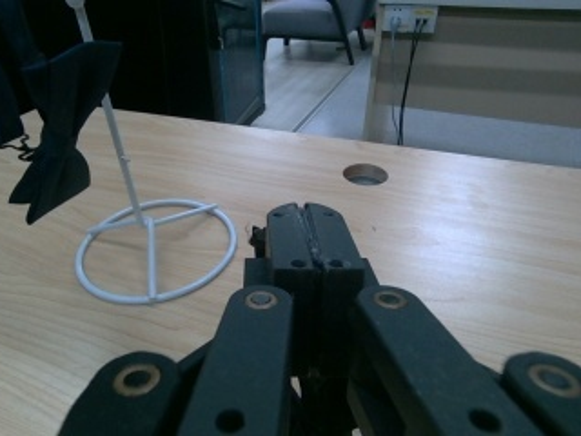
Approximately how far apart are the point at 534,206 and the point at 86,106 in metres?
0.397

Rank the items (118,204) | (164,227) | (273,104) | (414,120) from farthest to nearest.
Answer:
(273,104) → (414,120) → (118,204) → (164,227)

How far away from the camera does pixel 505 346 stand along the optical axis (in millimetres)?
263

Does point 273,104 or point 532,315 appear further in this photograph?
point 273,104

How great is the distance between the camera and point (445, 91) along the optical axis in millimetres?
1404

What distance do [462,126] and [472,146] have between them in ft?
0.789

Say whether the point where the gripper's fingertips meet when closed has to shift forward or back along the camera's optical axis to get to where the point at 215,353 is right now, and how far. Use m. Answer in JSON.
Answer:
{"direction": "back", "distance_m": 0.055}

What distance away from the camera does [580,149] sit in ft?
6.155

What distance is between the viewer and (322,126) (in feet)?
6.995

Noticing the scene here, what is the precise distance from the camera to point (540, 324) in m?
0.278

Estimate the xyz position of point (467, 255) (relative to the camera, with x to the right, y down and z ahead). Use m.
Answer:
(0.146, 0.031, 0.335)

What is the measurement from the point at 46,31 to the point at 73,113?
125.7cm

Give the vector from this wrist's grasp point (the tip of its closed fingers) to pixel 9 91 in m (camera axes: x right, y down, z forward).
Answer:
(-0.163, -0.079, 0.103)

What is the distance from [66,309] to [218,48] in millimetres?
1436

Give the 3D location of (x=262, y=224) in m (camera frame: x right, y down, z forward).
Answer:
(-0.027, 0.006, 0.369)

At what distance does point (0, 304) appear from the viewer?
0.937ft

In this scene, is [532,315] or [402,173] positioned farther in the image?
[402,173]

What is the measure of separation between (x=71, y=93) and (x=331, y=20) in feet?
10.065

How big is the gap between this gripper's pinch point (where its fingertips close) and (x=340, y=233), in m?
0.019

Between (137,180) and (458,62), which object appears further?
(458,62)

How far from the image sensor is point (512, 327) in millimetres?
275

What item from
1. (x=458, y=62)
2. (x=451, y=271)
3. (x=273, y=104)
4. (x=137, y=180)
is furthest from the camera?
(x=273, y=104)

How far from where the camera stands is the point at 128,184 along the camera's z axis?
0.975ft

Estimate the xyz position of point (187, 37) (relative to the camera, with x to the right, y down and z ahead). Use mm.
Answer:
(-363, -638, 1370)

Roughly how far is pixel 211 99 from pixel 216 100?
52 mm

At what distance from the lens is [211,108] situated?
154.3 centimetres

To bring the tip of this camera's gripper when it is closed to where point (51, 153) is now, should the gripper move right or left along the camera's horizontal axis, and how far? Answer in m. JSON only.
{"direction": "left", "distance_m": 0.137}
